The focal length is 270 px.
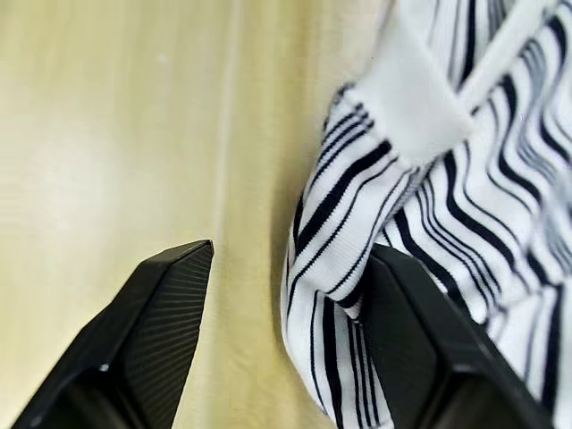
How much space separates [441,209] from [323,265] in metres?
0.043

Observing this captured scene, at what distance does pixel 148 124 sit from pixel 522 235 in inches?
6.08

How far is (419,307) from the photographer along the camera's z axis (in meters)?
0.061

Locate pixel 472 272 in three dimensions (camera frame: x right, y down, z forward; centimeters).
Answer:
(6.1, 1.4, 8.8)

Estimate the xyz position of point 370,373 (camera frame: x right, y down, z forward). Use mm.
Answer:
(28, 47, 89)

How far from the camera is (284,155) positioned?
4.68 inches

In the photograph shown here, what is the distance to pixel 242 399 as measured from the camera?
0.112m

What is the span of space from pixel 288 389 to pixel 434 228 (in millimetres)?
82

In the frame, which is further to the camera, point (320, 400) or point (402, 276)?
point (320, 400)

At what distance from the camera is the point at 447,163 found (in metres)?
0.092

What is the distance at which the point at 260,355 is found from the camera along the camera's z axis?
11.3 centimetres

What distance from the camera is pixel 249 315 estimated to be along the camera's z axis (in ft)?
0.376

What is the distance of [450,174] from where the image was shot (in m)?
0.091

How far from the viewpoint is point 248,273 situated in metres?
0.116

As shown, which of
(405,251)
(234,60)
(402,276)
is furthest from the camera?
(234,60)

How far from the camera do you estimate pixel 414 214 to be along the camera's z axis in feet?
0.294

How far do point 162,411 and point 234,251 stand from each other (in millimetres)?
63

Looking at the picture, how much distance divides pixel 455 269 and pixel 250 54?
0.400 feet

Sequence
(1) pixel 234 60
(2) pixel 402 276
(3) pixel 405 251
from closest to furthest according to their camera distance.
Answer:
(2) pixel 402 276
(3) pixel 405 251
(1) pixel 234 60

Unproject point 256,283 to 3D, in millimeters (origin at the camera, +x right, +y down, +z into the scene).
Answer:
(-12, 23, 116)

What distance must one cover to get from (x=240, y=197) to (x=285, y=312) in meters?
0.053

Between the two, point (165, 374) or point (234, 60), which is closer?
point (165, 374)

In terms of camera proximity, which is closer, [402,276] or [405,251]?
[402,276]
